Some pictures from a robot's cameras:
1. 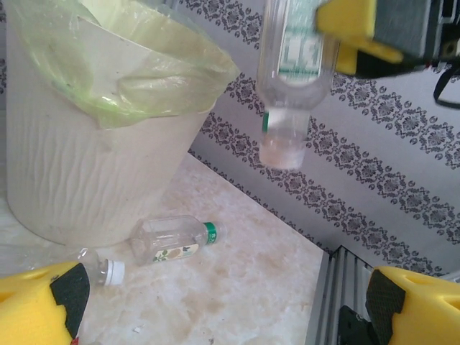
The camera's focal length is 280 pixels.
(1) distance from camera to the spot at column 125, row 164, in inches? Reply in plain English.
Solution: 13.1 inches or so.
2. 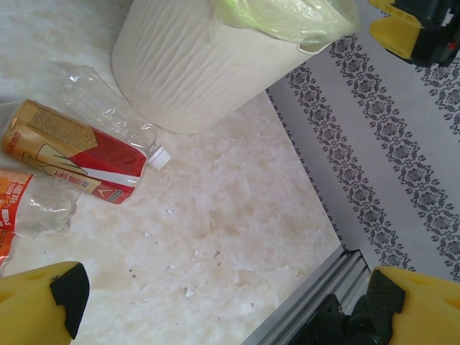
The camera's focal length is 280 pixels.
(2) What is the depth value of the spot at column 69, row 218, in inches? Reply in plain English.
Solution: It's 11.0 inches away.
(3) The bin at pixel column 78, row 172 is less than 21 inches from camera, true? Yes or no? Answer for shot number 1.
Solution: yes
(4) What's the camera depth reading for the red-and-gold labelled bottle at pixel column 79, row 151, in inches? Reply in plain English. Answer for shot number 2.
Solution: Somewhere near 11.7 inches.
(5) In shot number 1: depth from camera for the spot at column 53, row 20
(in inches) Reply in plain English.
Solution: The spot at column 53, row 20 sits about 8.9 inches away.
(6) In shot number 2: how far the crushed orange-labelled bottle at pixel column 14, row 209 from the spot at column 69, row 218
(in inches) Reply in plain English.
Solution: Just about 1.8 inches.
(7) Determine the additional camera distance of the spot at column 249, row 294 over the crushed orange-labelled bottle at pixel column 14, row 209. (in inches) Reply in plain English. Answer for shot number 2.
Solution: The spot at column 249, row 294 sits 8.1 inches further back.
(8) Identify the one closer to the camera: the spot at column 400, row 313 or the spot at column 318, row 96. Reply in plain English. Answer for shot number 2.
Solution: I'd say the spot at column 400, row 313.
